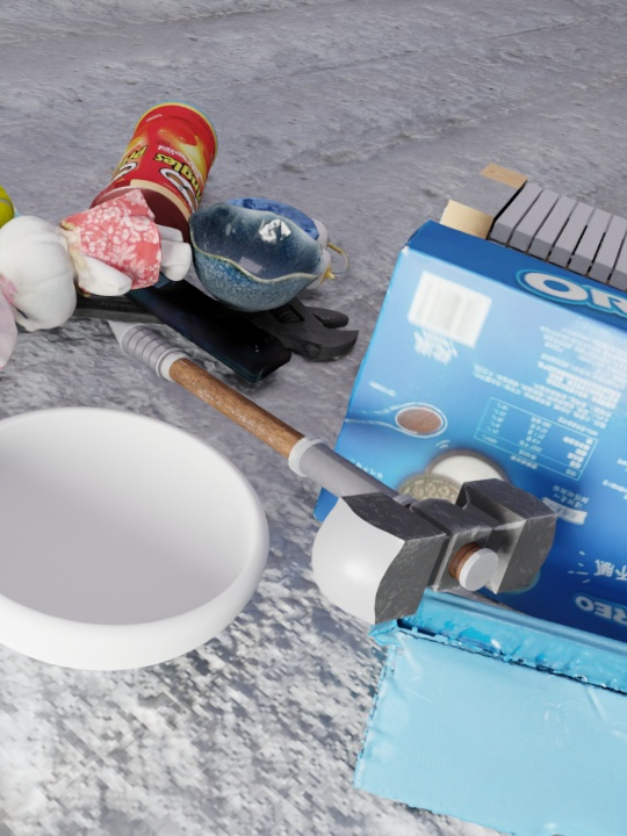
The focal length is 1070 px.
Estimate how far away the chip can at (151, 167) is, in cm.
92.2
